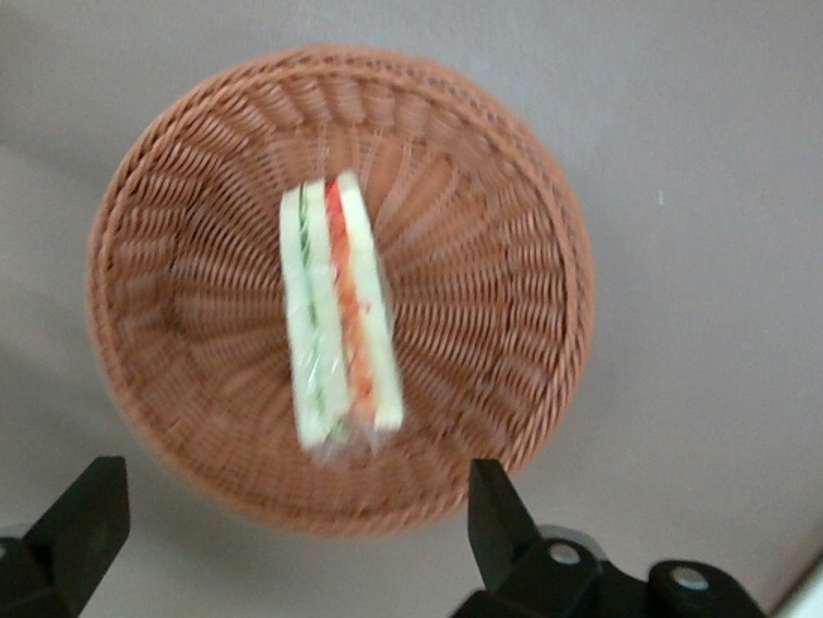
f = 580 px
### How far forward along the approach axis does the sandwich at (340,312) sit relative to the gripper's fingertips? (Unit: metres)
0.137

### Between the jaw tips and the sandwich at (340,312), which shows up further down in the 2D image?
the jaw tips

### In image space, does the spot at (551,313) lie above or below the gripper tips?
above

